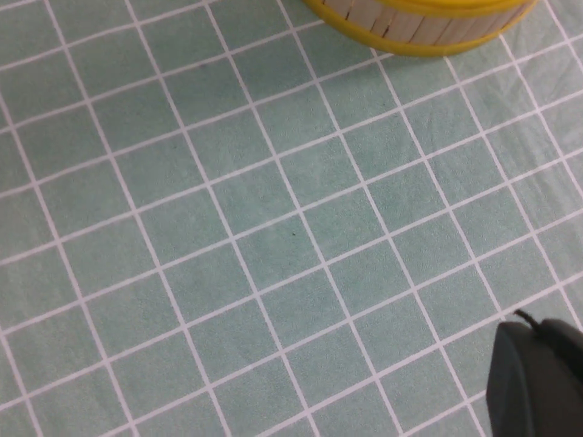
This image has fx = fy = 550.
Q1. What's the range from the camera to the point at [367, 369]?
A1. 35.1 cm

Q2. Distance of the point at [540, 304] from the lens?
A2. 37.4 cm

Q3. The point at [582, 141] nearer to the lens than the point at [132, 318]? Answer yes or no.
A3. no

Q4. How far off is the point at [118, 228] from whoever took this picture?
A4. 35.3 cm

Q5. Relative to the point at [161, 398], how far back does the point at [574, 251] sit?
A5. 5.1 cm

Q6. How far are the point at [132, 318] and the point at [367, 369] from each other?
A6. 15.1 cm

